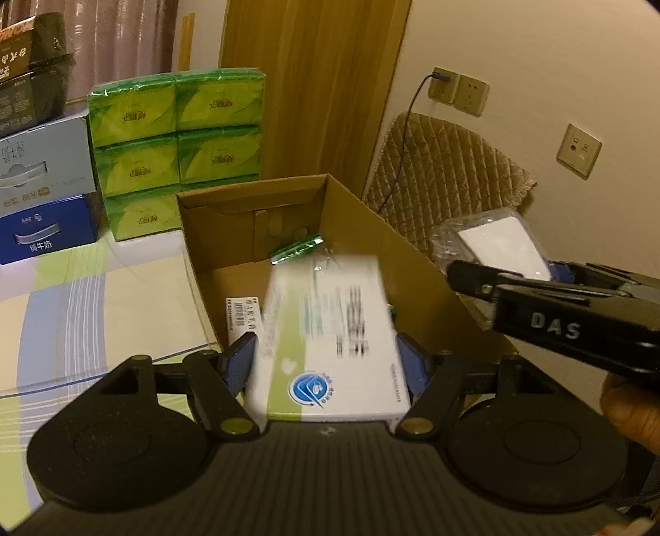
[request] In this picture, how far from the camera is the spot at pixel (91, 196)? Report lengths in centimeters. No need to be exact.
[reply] I'd estimate 38 centimetres.
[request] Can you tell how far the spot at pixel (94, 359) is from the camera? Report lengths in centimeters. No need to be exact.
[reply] Maybe 27 centimetres.
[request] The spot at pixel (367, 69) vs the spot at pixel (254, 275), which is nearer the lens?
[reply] The nearer one is the spot at pixel (254, 275).
